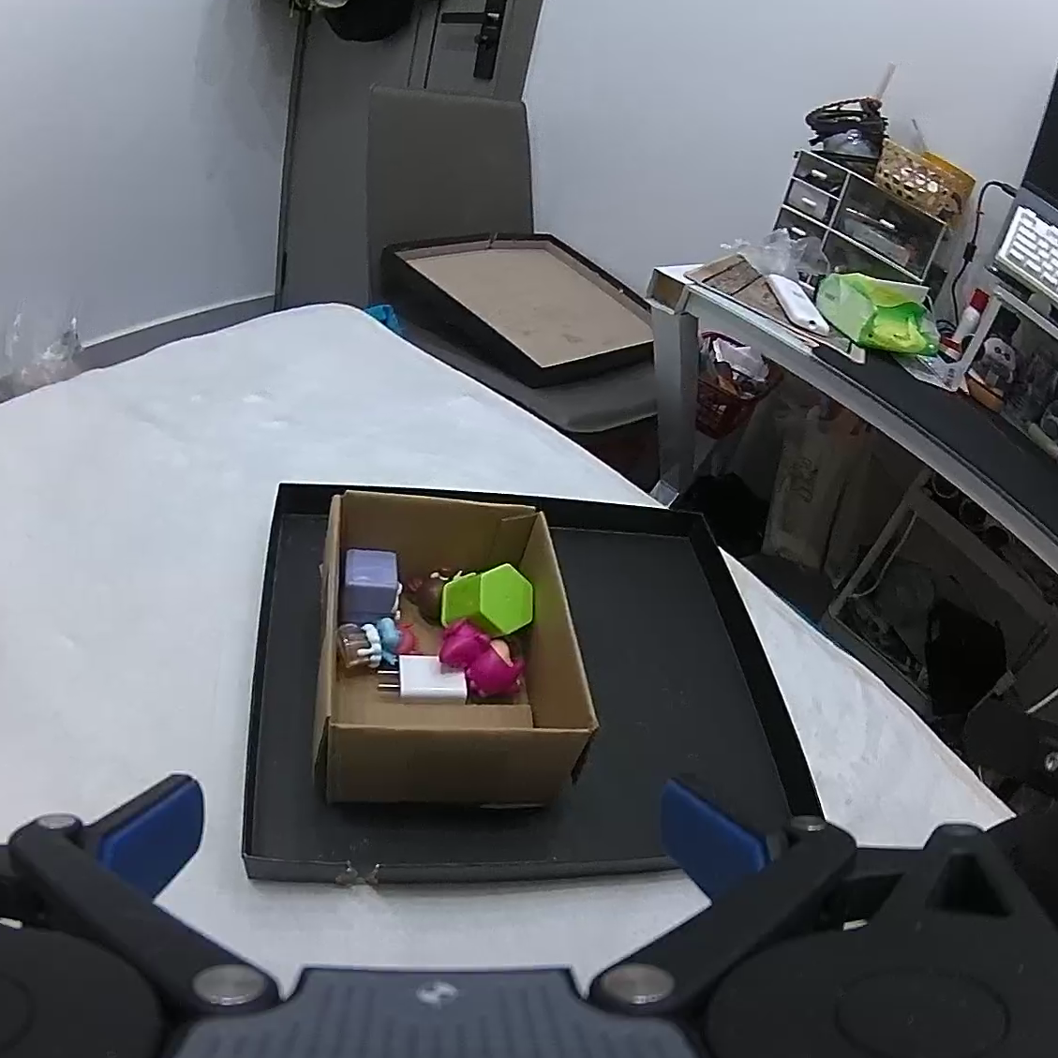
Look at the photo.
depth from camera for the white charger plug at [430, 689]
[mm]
461 mm
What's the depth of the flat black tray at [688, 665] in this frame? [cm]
54.4 cm
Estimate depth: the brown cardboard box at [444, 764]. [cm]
37.7 cm
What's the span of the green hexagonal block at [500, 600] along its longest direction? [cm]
6.5 cm
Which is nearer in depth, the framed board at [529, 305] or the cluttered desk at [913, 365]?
the cluttered desk
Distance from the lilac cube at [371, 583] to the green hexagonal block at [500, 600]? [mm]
89 mm
